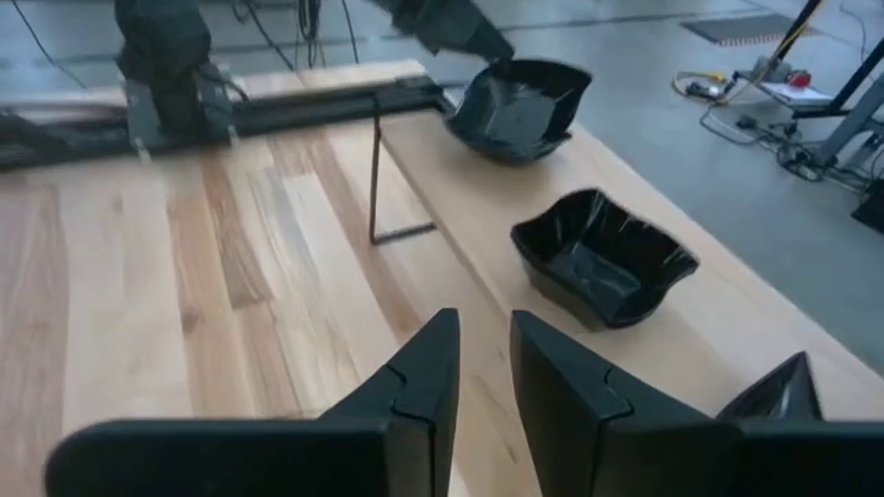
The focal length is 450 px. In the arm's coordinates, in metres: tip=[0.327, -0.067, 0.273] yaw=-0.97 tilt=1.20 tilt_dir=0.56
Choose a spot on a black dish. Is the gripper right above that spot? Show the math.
Black dish: at (605, 264)
Spot straight below the gripper: below the image
Error right in the image: about 0.113 m
Error up in the image: about 0.154 m
Image right, in the arm's axes = (cos(yaw), sin(yaw)) = (cos(-0.97), sin(-0.97)) = (0.565, -0.825)
Image up, in the arm's axes = (-sin(yaw), cos(yaw)) = (0.825, 0.565)
Move = error right * image right + error up * image up = 0.113 * (0.565, -0.825) + 0.154 * (0.825, 0.565) = (0.191, -0.006) m
New position = tip + move = (0.327, -0.067) + (0.191, -0.006) = (0.518, -0.073) m
Length of the move = sqrt(0.191^2 + (-0.006)^2) = 0.191 m
Lined up (within 0.02 m)? 0.191 >= 0.02, so no
